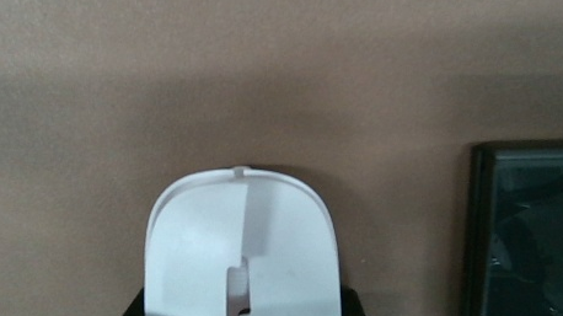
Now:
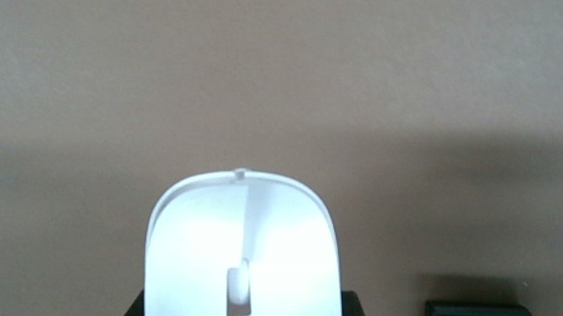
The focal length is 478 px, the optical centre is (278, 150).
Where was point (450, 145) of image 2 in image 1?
out of view
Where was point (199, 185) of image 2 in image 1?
moved
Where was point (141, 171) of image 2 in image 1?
out of view
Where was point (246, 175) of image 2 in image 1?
moved
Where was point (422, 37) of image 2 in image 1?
out of view
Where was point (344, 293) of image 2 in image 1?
on the gripper
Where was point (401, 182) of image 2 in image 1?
out of view
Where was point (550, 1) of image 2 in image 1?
out of view
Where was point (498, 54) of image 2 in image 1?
out of view
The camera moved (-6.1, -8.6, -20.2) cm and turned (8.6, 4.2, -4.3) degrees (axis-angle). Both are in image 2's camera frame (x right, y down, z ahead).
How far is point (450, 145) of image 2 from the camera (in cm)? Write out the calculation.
Match in image 1: out of view, so can't triangulate
Estimated depth ~ 33.5 cm
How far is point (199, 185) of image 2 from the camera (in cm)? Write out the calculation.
Match in image 1: it moved, so can't triangulate
Estimated depth ~ 13.2 cm
